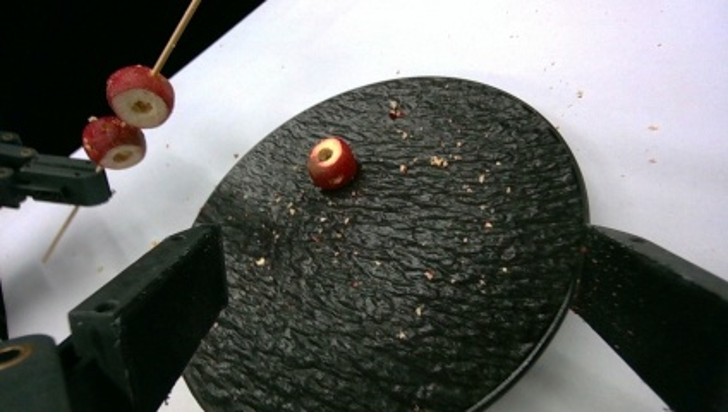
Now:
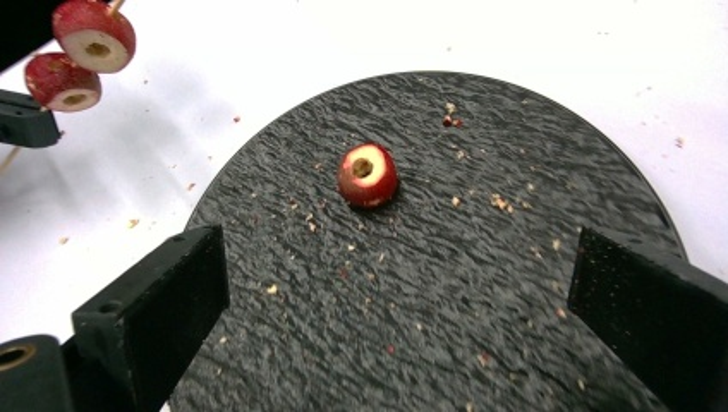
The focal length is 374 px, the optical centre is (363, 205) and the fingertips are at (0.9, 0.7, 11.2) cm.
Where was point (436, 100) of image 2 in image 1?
[383, 102]
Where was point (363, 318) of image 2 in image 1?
[333, 267]
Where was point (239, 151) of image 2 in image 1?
[233, 167]
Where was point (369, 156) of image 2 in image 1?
[329, 145]
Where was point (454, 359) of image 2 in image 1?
[406, 280]
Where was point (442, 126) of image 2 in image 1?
[389, 119]
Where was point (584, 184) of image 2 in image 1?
[499, 131]
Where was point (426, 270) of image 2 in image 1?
[382, 222]
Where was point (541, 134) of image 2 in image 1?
[463, 105]
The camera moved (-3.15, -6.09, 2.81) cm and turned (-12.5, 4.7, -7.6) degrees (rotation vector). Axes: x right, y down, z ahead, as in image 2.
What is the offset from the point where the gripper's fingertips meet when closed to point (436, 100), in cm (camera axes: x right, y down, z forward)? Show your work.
Same point in image 1: (383, 102)
Lens distortion: small
With the camera's turn undone = (383, 102) rotated by (12.5, -4.7, 7.6) degrees = (373, 10)
Disparity in y = 10 - 100 = -90 px
Pixels from centre = 10 - 205 = -195 px
Depth = (focal length · move down - pixels from centre · move ahead) / disparity = (374 · (-6.09) - (-195) · 2.81) / (-90) = (-2277.66 - (-547.95)) / (-90) = -1729.71 / (-90) = 19.2 cm
Right of the camera = (x - centre x) · depth / focal length = (436 - 363) · 19.2 / 374 = 3.7 cm
Down from the camera = (y - centre y) · depth / focal length = (100 - 205) · 19.2 / 374 = -5.4 cm
From the fingertips = (right, down, depth) - fingertips = (3.7, -5.4, 19.2) - (0.9, 0.7, 11.2) = (2.8, -6.1, 8.0) cm
If I closed now, would that point be between the fingertips? no
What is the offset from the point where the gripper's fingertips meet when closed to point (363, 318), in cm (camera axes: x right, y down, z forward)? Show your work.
Same point in image 1: (333, 267)
Lens distortion: small
With the camera's turn undone = (333, 267) rotated by (12.5, -4.7, 7.6) degrees = (300, 179)
Disparity in y = 179 - 318 = -139 px
Pixels from centre = 179 - 205 = -26 px
Depth = (focal length · move down - pixels from centre · move ahead) / disparity = (374 · (-6.09) - (-26) · 2.81) / (-139) = (-2277.66 - (-73.06)) / (-139) = -2204.6 / (-139) = 15.9 cm
Right of the camera = (x - centre x) · depth / focal length = (363 - 363) · 15.9 / 374 = 0.0 cm
Down from the camera = (y - centre y) · depth / focal length = (318 - 205) · 15.9 / 374 = 4.8 cm
From the fingertips = (right, down, depth) - fingertips = (0.0, 4.8, 15.9) - (0.9, 0.7, 11.2) = (-0.9, 4.1, 4.7) cm
If I closed now, would that point be between the fingertips? no
